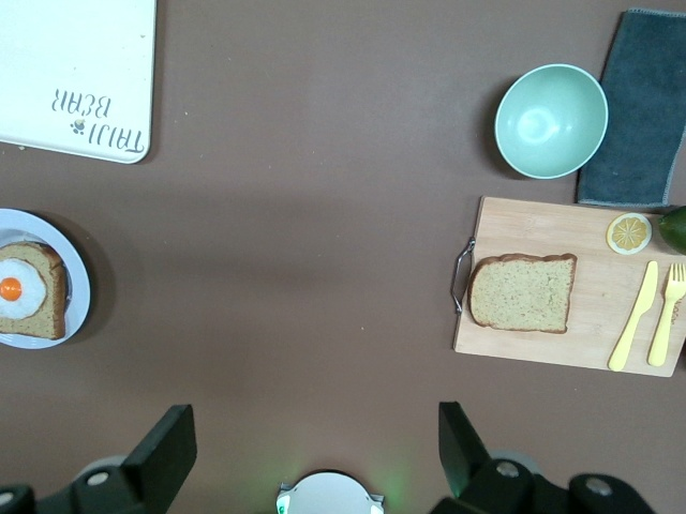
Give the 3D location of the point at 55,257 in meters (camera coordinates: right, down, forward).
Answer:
(-0.427, -0.002, 0.604)

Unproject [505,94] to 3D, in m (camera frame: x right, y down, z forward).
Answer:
(0.194, -0.200, 0.501)

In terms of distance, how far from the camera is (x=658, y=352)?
608 millimetres

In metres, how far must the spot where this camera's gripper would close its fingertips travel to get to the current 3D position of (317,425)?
0.564

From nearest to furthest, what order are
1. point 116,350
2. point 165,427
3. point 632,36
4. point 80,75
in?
point 165,427, point 632,36, point 80,75, point 116,350

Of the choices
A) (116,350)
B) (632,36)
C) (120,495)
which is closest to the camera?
(120,495)

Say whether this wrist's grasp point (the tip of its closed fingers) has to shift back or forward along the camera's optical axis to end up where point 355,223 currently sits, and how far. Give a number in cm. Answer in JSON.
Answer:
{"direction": "forward", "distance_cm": 43.2}

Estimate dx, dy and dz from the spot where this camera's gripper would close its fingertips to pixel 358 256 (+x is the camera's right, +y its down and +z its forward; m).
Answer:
(0.030, -0.063, 0.444)

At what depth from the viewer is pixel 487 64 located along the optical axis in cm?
53.5

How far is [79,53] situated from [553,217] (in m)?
0.685

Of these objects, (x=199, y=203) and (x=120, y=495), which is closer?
(x=120, y=495)

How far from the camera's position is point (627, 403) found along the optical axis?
2.105 feet

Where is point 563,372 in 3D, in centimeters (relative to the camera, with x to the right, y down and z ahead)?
(33.6, 17.5, 63.5)

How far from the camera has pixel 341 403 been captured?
0.671m

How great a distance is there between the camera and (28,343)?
0.631 m

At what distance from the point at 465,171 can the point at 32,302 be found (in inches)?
25.66

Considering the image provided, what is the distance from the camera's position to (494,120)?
0.552 meters

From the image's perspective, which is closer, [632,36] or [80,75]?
[632,36]

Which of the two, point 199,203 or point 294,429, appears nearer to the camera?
point 199,203

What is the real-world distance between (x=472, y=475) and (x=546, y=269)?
1.753 ft

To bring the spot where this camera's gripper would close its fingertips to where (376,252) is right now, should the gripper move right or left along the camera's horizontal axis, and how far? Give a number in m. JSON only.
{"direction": "right", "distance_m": 0.056}

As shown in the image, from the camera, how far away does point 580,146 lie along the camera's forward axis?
52.0 cm

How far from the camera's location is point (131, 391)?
68.9 cm

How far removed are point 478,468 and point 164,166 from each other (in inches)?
23.37

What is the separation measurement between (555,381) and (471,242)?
0.265 meters

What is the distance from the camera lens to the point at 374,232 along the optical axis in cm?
59.8

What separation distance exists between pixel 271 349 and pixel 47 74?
0.502m
